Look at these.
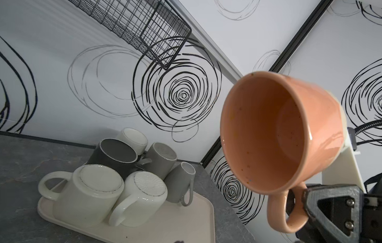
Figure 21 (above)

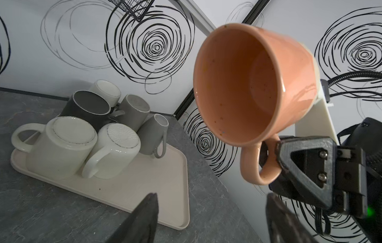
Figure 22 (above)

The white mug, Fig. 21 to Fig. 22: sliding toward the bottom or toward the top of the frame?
toward the top
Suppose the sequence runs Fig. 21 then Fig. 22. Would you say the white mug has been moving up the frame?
yes
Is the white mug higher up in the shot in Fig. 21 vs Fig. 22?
no
